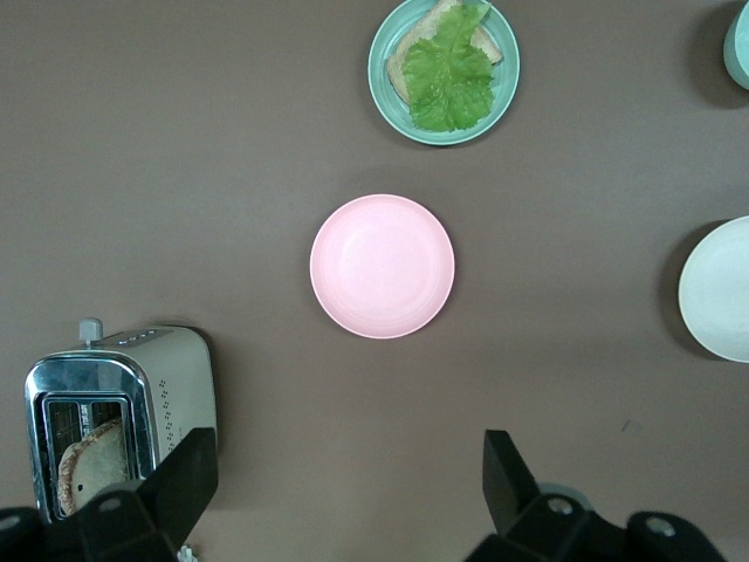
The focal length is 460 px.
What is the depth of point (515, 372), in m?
0.648
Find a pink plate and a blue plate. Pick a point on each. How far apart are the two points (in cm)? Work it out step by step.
Pink plate: at (380, 262), depth ≈ 64.4 cm
Blue plate: at (506, 75), depth ≈ 59.9 cm
Gap in the image plane ≈ 29.7 cm
Depth gap = 64.4 - 59.9 = 4.5 cm
Straight-line distance = √(gap in the image plane² + depth gap²) = √(29.7² + 4.5²) = 30.0 cm
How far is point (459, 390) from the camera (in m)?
0.657
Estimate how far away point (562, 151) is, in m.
0.615
